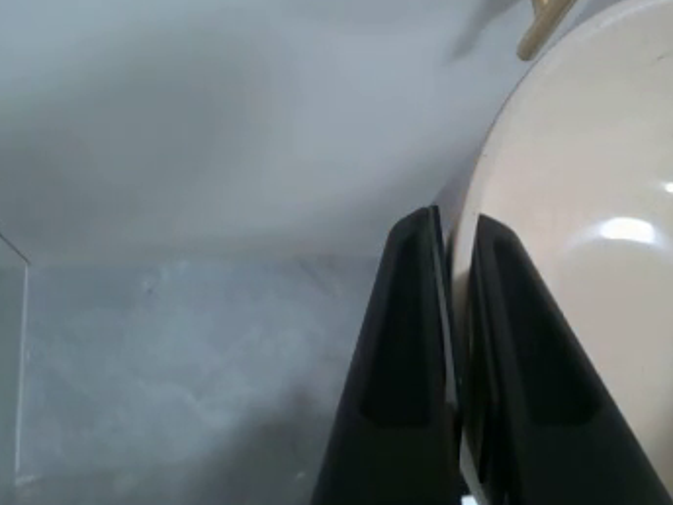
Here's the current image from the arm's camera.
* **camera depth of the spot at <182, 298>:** 0.829 m.
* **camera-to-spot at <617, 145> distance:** 0.162 m.
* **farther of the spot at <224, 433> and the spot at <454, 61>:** The spot at <224, 433>.
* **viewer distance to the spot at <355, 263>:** 0.878 m.
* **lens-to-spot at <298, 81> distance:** 0.410 m.
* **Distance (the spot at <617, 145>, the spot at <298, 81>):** 0.278 m.
